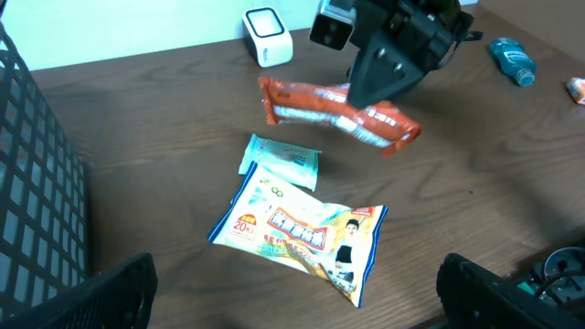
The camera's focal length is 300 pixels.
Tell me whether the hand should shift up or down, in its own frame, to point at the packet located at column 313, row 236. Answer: down
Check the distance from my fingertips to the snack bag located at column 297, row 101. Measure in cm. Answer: 21.4 centimetres
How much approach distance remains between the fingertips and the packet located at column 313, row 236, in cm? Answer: 24.4 centimetres
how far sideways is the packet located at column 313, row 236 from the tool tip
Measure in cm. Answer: 2.6 centimetres right
